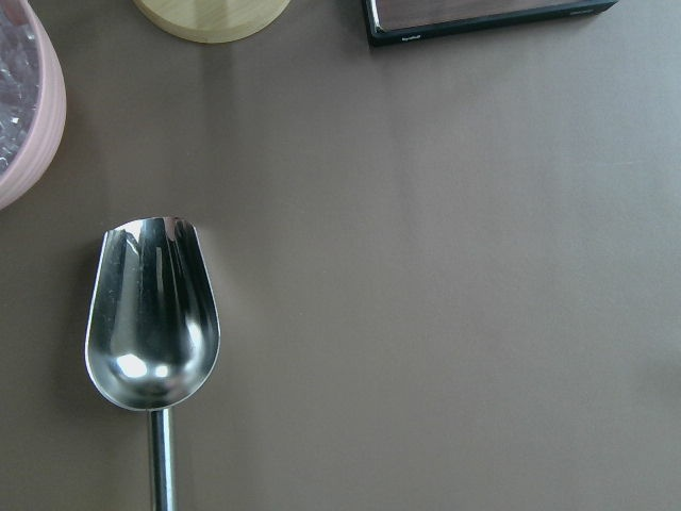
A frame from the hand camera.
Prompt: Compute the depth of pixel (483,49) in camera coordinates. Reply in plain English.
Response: 41.2 cm from the camera.

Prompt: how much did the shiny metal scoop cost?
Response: i can't tell what it cost from a photo.

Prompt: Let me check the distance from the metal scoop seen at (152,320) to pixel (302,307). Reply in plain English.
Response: That's roughly 11.5 cm.

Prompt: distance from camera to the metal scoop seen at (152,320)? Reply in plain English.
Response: Roughly 37.5 cm from the viewpoint.

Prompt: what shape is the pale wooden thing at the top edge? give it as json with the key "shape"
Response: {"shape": "round"}

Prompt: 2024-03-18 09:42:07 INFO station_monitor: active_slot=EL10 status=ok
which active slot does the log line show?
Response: EL10

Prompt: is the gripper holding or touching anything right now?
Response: no gripper fingers are in view, so i can't see it holding or touching anything.

